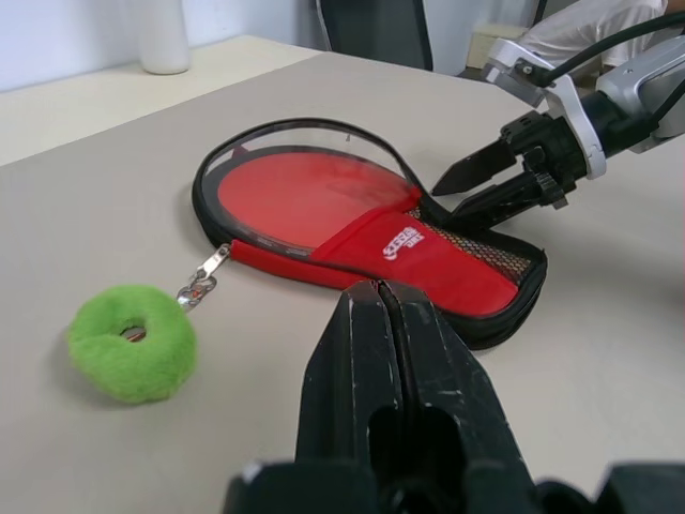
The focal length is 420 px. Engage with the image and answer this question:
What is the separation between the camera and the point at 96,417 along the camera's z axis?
0.19 m

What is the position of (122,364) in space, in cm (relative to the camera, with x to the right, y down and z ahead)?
(-10.3, 5.0, 19.8)

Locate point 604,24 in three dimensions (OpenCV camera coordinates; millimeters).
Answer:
(807, -726, 1279)

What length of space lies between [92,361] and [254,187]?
0.19 meters

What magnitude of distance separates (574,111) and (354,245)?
16.3 centimetres

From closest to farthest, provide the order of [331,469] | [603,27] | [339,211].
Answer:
1. [331,469]
2. [339,211]
3. [603,27]

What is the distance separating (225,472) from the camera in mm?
180

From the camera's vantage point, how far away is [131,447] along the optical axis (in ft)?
0.61

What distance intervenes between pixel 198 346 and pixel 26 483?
0.293 ft

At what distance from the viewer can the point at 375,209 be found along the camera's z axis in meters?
0.33

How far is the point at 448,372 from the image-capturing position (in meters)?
0.07

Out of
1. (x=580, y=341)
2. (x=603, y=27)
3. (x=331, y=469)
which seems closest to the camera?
(x=331, y=469)

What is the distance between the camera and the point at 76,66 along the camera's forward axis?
0.59 meters

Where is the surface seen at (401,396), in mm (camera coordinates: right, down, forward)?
(9, 20, 62)

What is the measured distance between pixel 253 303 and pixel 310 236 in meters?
0.07

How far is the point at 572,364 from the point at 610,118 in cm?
15.9

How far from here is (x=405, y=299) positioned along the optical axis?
80mm

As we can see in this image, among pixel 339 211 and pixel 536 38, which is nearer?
pixel 339 211

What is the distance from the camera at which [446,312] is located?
0.24 m

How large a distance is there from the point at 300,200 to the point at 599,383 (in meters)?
0.23

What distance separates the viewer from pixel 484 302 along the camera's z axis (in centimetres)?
24.7

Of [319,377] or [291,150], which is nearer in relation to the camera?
[319,377]

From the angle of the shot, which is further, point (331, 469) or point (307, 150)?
point (307, 150)
